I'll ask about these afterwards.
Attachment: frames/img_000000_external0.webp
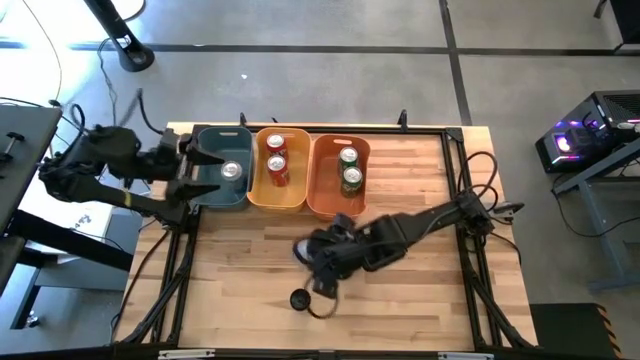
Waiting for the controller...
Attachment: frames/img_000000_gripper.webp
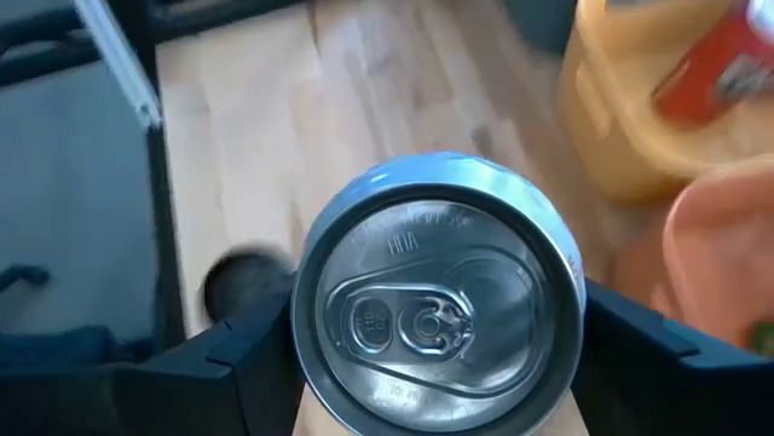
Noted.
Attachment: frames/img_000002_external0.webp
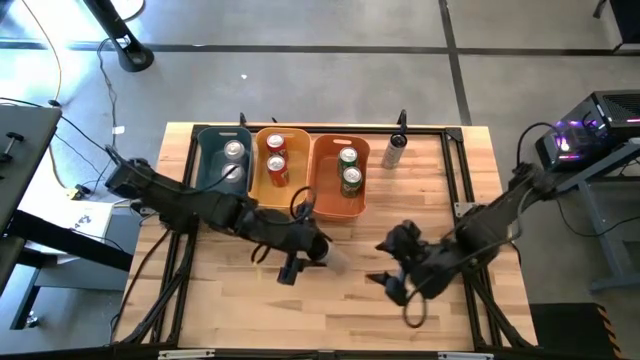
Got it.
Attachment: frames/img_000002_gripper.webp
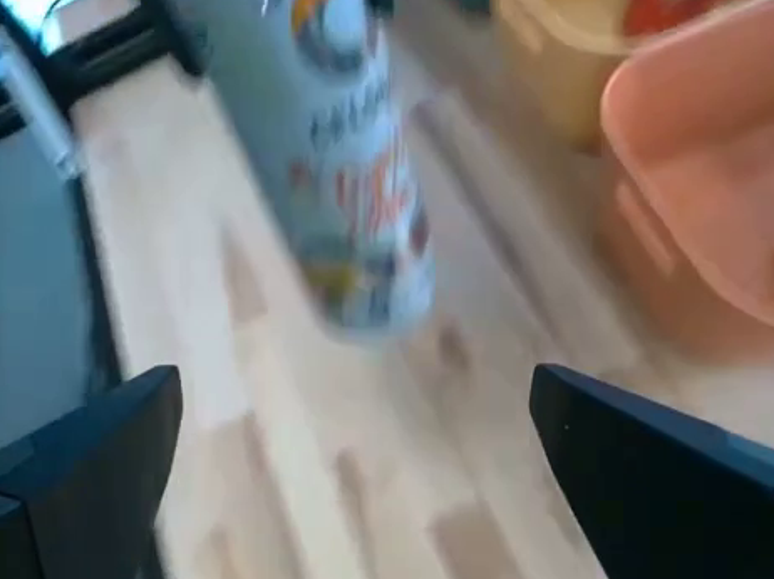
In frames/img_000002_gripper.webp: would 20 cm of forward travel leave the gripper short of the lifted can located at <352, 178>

No.

